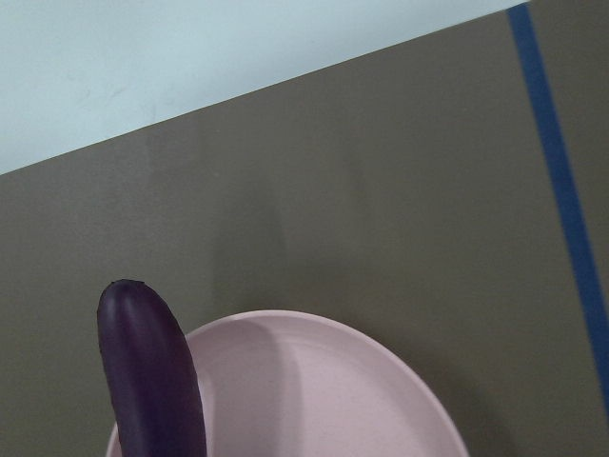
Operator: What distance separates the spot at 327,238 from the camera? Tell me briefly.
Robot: Looks like 10.1 inches.
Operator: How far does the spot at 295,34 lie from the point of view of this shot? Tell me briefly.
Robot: Estimated at 11.0 inches.
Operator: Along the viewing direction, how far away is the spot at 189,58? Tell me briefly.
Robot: 11.9 inches.
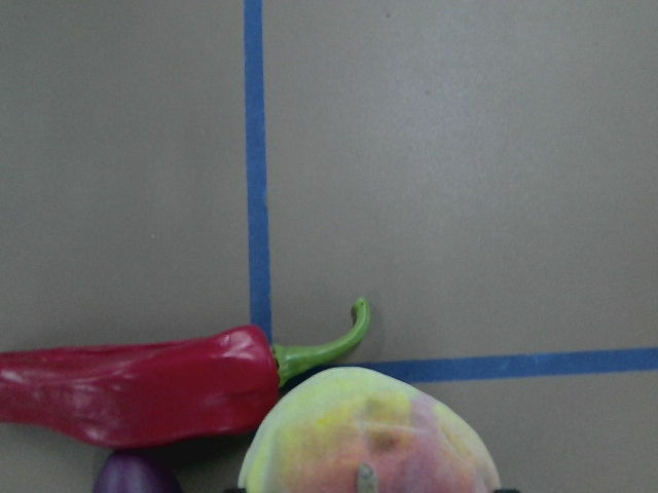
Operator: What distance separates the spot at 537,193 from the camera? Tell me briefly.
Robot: Looks like 9.8 inches.
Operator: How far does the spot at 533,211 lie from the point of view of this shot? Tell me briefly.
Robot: Estimated at 9.7 inches.
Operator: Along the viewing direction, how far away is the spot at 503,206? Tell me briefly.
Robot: 9.8 inches.
